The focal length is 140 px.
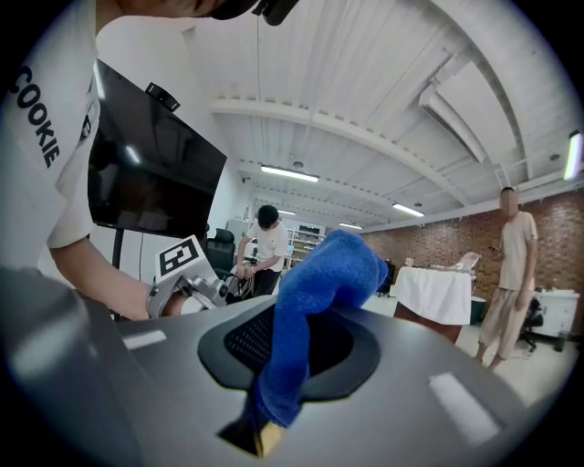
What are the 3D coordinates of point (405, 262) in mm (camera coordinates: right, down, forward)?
(3728, 1101, 3759)

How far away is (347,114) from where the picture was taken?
4.906 ft

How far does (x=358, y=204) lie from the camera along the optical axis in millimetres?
4265

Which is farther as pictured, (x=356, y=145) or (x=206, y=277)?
(x=356, y=145)

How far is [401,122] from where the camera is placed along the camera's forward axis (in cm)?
131.2

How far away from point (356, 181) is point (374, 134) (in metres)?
1.49

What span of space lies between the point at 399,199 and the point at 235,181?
15.061 ft

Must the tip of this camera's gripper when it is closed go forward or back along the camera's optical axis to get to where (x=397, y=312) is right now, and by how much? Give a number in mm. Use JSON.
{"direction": "forward", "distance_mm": 515}

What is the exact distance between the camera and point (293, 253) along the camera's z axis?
4.65m

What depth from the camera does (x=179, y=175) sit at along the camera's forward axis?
69.3 cm

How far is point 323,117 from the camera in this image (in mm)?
1582

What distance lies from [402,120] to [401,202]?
2927 millimetres

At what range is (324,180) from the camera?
3377 millimetres

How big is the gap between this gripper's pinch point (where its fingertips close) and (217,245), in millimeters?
1837

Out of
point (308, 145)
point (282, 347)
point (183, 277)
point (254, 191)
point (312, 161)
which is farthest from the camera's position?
point (254, 191)

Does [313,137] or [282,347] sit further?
[313,137]

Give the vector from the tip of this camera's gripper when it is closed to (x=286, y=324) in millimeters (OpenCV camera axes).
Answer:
(2, 8, -29)

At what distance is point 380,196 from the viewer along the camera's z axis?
11.676 feet

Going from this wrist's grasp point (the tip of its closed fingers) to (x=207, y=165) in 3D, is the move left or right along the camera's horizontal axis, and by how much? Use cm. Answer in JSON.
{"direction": "left", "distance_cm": 62.2}

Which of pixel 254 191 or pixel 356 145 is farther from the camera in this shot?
pixel 254 191

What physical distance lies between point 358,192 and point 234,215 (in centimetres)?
346.1

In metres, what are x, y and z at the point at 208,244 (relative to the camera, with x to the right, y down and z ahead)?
(-1.061, 0.197, 1.557)

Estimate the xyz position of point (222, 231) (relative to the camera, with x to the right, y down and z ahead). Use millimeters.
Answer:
(-921, 27, 1665)

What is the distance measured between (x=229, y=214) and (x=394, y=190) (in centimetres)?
428.5

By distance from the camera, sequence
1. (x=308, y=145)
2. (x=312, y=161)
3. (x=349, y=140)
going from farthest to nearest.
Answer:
(x=312, y=161) > (x=308, y=145) > (x=349, y=140)

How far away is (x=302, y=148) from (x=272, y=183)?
191.2cm

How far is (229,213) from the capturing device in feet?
10.72
